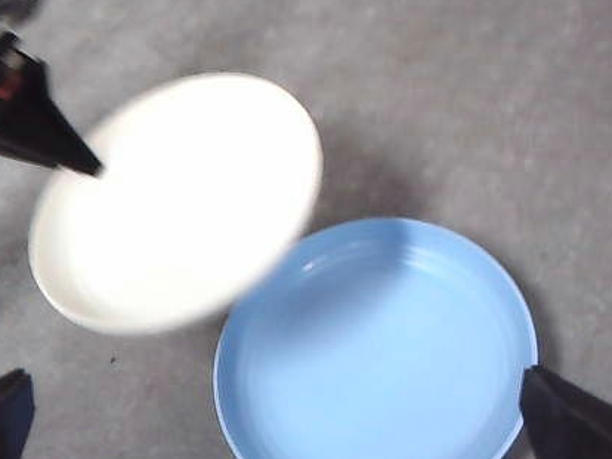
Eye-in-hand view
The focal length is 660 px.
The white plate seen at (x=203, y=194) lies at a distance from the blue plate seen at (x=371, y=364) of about 15.5 cm.
